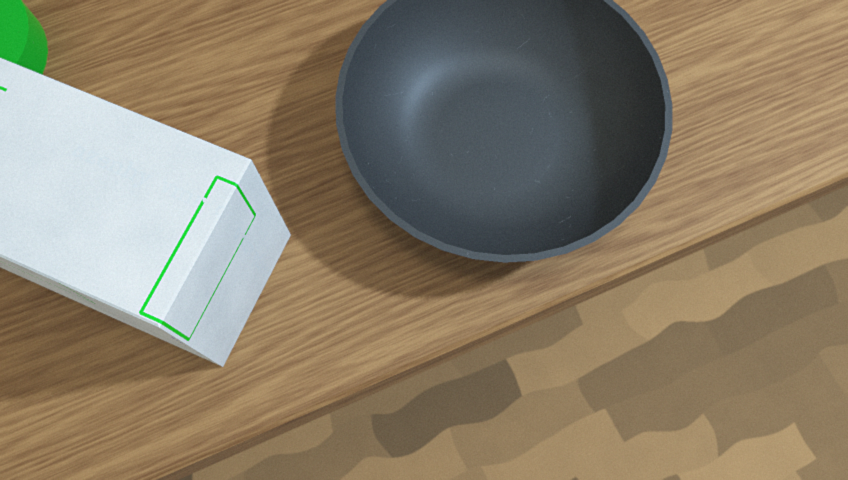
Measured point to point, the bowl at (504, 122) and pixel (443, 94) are 1.2 inches apart.
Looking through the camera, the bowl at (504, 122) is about 13.8 inches away.
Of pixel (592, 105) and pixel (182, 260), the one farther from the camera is pixel (592, 105).
